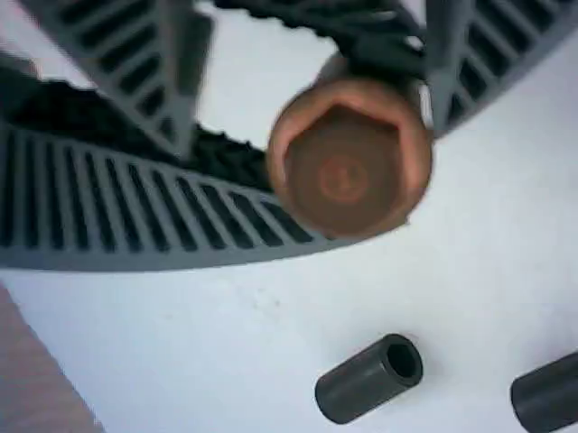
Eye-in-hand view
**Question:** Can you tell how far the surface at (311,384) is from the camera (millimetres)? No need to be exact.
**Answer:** 195 millimeters

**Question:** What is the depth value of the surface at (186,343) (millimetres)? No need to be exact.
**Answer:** 187 millimeters

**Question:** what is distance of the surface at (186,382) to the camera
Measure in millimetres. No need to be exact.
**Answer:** 179 millimeters

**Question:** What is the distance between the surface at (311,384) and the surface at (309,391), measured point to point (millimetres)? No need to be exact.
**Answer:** 3 millimeters

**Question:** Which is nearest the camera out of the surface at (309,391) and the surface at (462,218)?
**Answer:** The surface at (309,391)

